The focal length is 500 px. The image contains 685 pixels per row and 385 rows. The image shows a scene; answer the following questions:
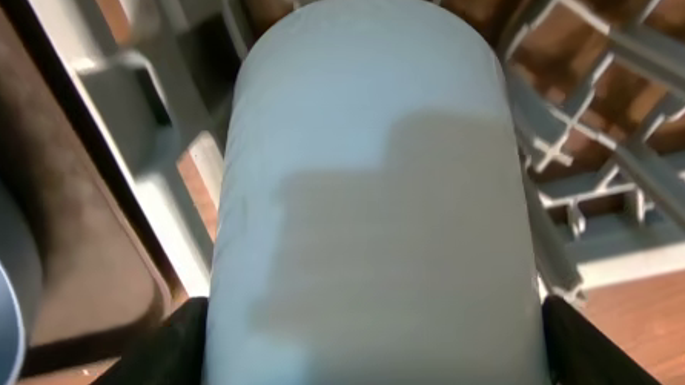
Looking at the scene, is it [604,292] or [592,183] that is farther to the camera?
[604,292]

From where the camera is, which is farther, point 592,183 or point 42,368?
point 42,368

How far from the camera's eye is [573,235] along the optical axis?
234 millimetres

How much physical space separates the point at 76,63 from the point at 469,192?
0.316 ft

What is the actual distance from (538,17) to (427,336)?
14.9 centimetres

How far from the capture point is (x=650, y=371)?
29.8cm

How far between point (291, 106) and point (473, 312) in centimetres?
4.7

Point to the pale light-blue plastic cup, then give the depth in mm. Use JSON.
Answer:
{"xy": [369, 177], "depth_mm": 81}

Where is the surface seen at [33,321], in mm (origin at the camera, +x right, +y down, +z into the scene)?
(-141, 58, 244)

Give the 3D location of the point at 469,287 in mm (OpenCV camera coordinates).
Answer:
(19, 14, 75)

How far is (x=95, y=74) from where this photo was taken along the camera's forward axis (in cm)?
12.6

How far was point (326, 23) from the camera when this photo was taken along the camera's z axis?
9.7 cm

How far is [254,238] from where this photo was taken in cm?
8.4

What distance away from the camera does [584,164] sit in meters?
0.225

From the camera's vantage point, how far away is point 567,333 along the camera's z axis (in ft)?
0.247

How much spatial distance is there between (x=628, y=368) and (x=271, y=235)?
5.4cm

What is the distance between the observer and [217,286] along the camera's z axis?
0.089 m

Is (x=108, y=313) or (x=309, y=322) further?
(x=108, y=313)
